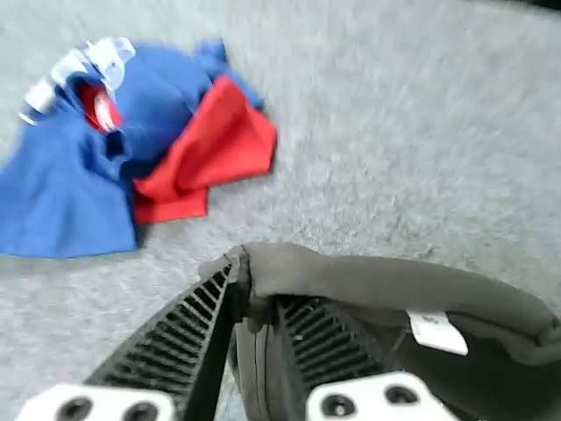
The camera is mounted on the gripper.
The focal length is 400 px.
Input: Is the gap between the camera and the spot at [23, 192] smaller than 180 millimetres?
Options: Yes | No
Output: No
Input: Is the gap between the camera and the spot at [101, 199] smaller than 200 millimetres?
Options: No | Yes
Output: No
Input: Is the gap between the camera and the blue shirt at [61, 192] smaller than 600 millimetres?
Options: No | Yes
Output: Yes
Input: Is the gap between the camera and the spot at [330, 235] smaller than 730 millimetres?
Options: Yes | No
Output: Yes
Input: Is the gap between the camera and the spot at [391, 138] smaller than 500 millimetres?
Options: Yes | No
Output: Yes
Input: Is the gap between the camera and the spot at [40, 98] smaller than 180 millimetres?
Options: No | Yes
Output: No
